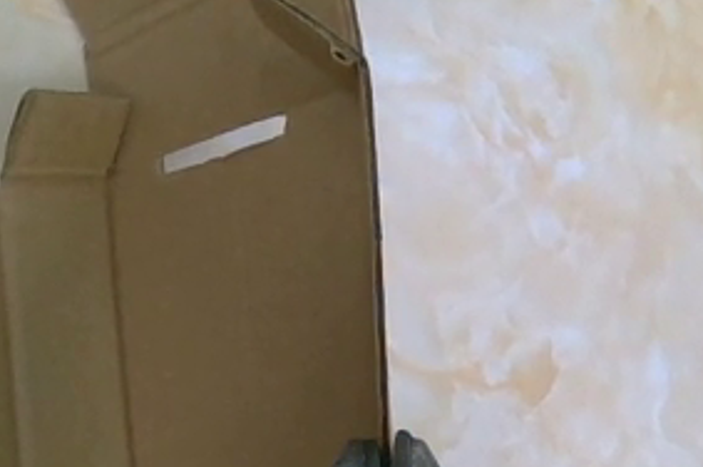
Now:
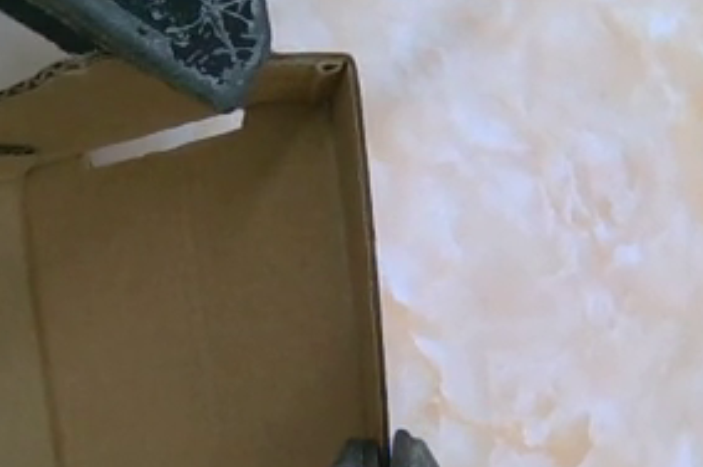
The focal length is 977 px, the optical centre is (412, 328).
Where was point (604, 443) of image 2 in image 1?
[572, 367]
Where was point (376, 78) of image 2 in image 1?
hidden
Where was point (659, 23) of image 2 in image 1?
out of view
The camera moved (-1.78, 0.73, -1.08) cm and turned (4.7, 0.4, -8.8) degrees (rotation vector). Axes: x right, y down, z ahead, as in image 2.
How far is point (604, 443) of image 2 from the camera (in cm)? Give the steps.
In image 1: (572, 367)
Lens distortion: small
Corrected for the turn = (572, 367) rotated by (-4.7, -0.4, 8.8) degrees = (552, 471)
Shift in x = 552 - 604 = -52 px
Pixels from centre = 552 - 412 = 140 px
Depth = (focal length · move right - pixels from centre · move ahead) / shift = (977 · (-1.78) - 140 · (-1.08)) / (-52) = (-1739.06 - (-151.2)) / (-52) = -1587.86 / (-52) = 30.5 cm
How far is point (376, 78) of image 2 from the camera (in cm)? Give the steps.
In image 1: hidden, so can't triangulate
Depth ≈ 26.0 cm
